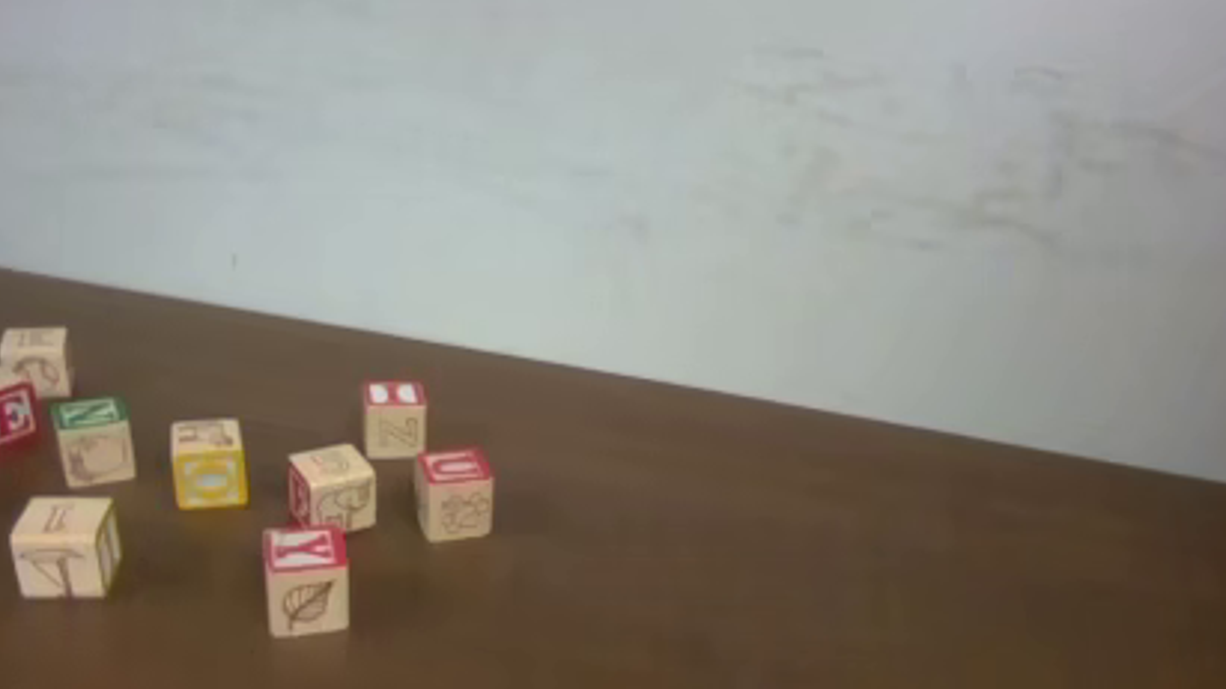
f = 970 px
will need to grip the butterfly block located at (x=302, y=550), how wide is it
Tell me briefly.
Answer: Roughly 30 millimeters.
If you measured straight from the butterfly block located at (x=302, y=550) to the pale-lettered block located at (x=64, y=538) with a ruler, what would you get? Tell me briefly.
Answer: 90 millimeters
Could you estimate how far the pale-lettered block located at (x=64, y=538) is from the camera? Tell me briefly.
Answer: Its depth is about 367 millimeters.
